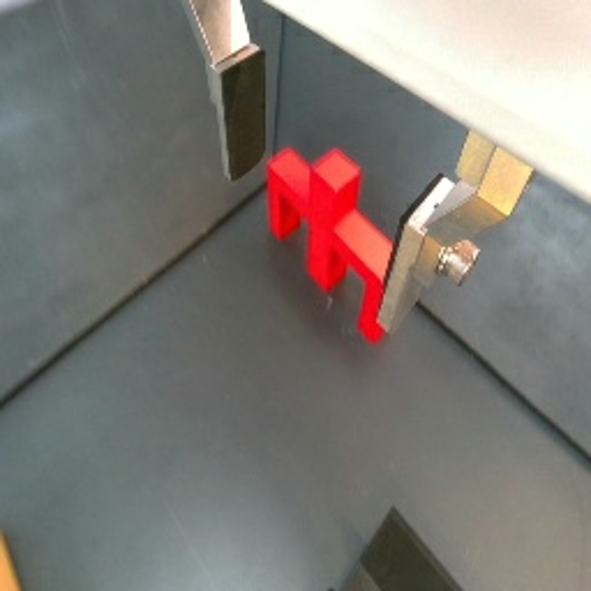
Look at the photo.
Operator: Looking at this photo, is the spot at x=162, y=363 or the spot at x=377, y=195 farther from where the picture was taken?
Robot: The spot at x=377, y=195
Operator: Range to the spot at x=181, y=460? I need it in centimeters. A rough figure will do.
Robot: 29 cm
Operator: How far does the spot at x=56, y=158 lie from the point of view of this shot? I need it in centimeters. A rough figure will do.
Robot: 32 cm
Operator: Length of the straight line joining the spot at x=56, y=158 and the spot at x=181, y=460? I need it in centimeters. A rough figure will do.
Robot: 23 cm
